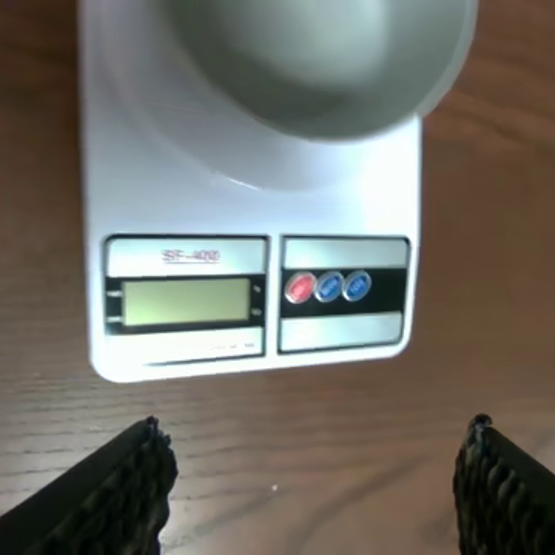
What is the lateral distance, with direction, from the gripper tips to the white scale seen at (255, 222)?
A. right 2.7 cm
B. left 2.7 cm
B.
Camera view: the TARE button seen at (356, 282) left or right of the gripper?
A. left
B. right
B.
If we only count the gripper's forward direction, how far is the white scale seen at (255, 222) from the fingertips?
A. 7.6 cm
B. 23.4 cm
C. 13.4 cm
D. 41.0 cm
C.
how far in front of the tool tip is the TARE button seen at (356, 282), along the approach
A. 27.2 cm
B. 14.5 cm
B.
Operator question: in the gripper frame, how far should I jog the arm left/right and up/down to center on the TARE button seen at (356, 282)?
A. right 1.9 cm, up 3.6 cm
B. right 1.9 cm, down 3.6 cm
B.
